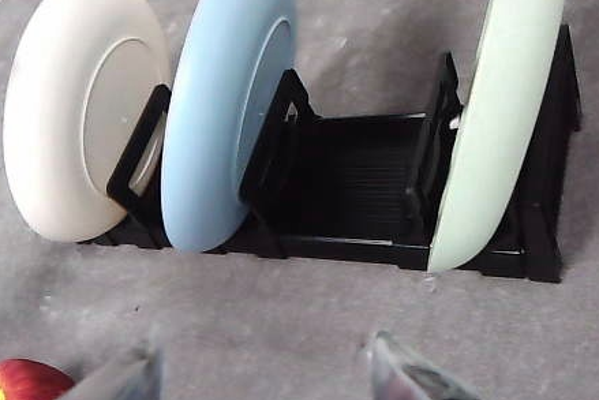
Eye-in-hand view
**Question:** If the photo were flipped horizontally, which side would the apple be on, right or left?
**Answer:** right

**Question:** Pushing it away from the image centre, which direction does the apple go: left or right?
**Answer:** left

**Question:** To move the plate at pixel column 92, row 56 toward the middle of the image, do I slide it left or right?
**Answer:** right

